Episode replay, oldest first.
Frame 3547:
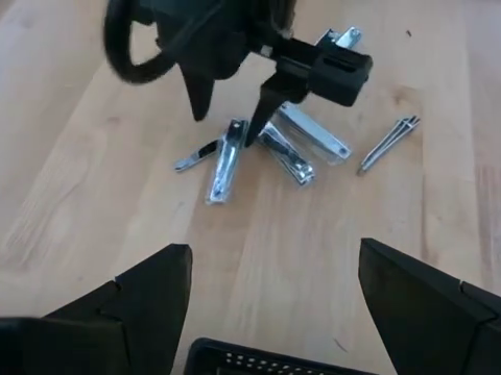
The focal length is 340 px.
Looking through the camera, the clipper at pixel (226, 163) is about 292 millimetres away.
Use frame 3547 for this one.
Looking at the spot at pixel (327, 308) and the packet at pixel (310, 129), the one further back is the packet at pixel (310, 129).
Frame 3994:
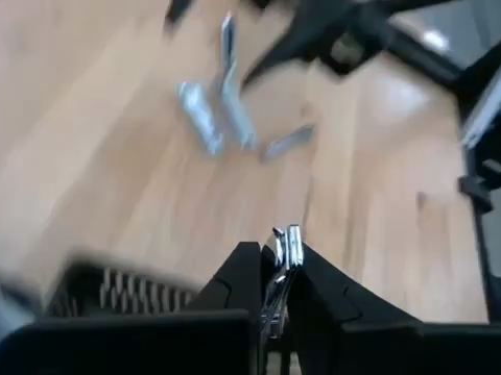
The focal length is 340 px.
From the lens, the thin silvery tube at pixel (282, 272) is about 89 millimetres away.
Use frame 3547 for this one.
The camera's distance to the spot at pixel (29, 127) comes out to 308 millimetres.
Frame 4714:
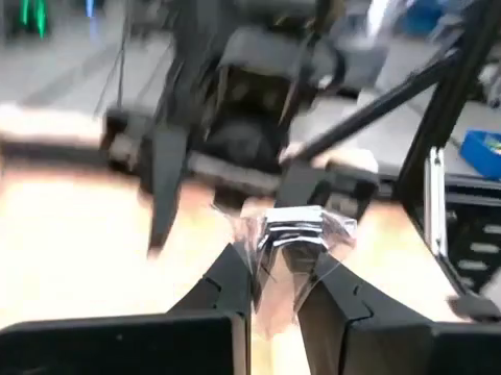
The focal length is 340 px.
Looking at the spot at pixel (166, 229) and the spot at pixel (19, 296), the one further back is the spot at pixel (19, 296).
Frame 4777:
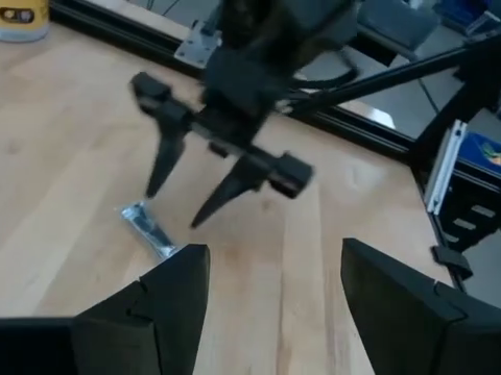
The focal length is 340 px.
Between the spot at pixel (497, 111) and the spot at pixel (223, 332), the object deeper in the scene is the spot at pixel (497, 111).
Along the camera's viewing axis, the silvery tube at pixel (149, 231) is 311 millimetres out.
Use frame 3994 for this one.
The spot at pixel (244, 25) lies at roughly 421 millimetres from the camera.
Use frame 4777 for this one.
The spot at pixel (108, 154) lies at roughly 359 millimetres from the camera.
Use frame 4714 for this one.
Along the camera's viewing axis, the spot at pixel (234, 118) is 218 millimetres out.
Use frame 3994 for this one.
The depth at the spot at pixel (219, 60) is 372 millimetres.
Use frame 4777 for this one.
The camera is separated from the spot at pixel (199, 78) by 529 millimetres.
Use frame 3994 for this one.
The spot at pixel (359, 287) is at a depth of 72 millimetres.
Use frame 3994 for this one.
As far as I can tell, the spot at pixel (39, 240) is 219 millimetres from the camera.
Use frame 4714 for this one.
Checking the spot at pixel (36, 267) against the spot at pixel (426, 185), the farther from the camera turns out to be the spot at pixel (426, 185).
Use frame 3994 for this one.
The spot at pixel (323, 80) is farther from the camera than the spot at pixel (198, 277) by 187 millimetres.
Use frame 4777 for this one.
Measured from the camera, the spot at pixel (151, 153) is 384 millimetres away.
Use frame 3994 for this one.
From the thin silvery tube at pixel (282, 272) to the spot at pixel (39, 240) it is 198 millimetres.
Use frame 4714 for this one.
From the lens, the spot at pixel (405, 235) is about 491 millimetres away.
